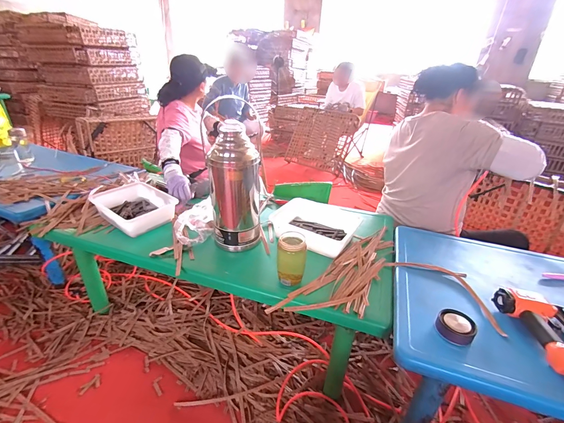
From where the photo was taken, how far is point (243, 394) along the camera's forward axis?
963mm

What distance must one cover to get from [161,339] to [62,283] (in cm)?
55.5

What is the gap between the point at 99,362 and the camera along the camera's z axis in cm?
103.6

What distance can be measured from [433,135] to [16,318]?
1.764 metres

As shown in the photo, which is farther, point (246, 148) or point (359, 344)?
point (359, 344)

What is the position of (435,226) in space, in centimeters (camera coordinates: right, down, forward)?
(63.5, 6.4, 120.7)

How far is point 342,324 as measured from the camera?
2.327 feet

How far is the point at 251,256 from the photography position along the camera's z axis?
36.05 inches

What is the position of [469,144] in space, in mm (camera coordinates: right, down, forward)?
(651, -232, 1009)

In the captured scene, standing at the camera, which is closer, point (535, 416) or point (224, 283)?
point (224, 283)

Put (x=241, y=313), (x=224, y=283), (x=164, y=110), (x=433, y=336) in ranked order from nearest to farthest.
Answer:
1. (x=433, y=336)
2. (x=224, y=283)
3. (x=241, y=313)
4. (x=164, y=110)

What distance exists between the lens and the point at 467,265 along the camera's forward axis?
0.897 meters

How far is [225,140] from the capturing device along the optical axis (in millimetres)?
804

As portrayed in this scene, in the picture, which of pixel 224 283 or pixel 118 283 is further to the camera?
pixel 118 283

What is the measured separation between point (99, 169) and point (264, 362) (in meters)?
1.166

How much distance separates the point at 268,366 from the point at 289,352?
0.329ft

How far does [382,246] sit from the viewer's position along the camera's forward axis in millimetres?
965

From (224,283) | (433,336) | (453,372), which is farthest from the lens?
(224,283)

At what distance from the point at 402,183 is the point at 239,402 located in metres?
1.025

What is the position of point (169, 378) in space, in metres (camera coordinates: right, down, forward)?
(-0.388, 0.578, 1.010)

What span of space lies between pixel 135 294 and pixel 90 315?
0.603 ft

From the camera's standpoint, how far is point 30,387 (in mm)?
938

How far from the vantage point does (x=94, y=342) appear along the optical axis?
3.607 ft
